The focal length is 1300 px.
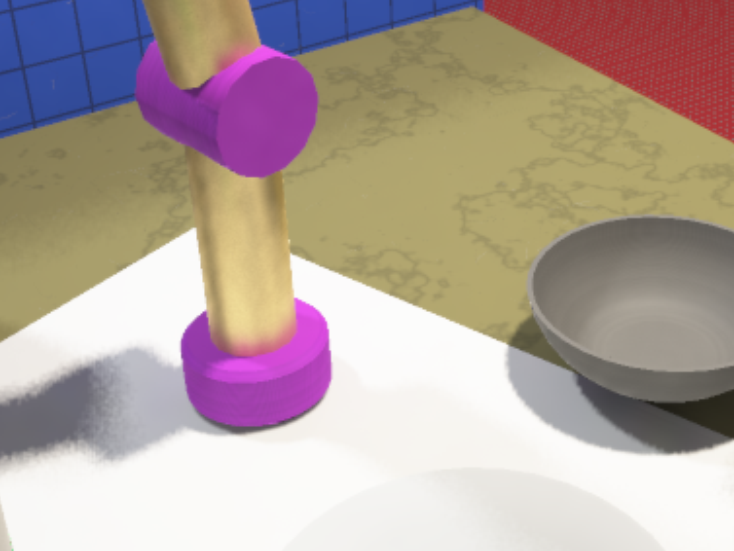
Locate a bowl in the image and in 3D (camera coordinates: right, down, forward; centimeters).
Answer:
(664, 304), at (16.7, 1.7, 72.3)

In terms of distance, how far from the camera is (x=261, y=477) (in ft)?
2.096

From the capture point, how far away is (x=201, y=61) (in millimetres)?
567

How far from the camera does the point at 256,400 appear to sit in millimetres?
656

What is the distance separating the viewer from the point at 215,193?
2.001 ft

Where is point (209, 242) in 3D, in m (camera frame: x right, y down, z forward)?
(-0.075, -0.016, 0.629)

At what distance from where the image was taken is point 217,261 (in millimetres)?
633

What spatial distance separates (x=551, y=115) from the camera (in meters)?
0.941

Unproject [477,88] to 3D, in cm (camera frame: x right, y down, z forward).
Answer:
(8.4, -14.3, 98.5)

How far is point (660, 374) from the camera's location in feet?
2.010

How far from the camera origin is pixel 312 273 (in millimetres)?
783
